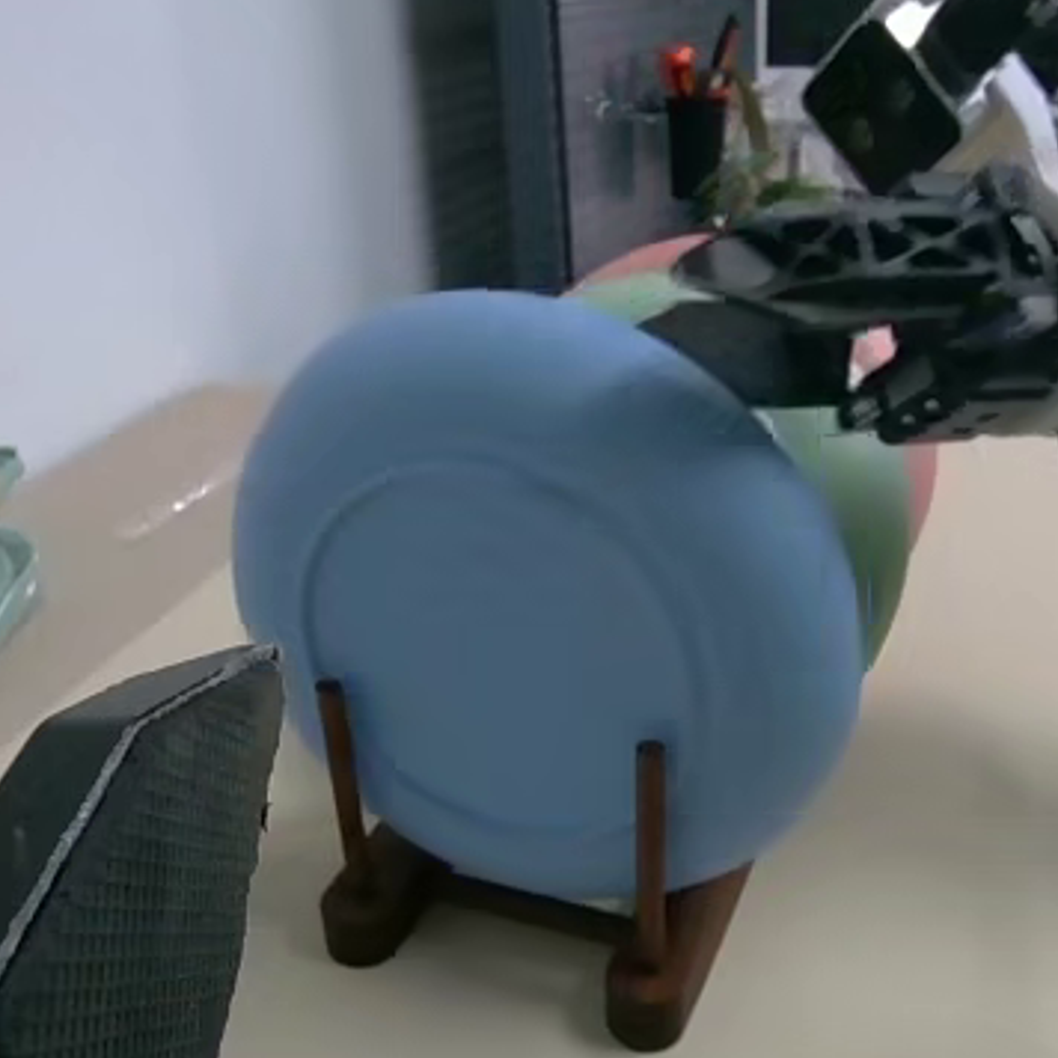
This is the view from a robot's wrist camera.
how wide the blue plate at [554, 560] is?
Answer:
I'd say 17.0cm.
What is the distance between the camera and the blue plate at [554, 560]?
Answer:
Depth: 27.9cm.
